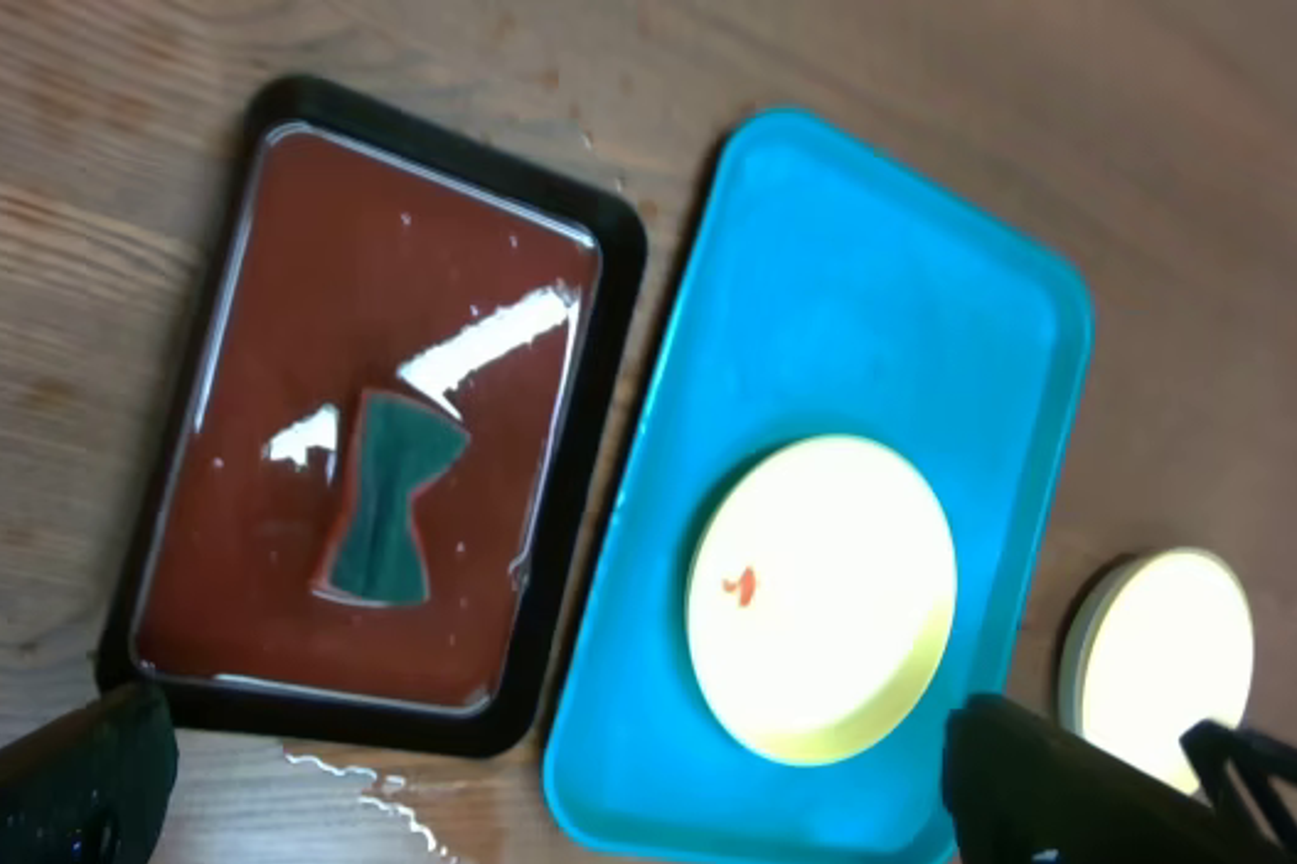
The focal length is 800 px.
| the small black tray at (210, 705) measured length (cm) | 29 |
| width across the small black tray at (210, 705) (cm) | 20 |
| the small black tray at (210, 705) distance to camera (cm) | 35 |
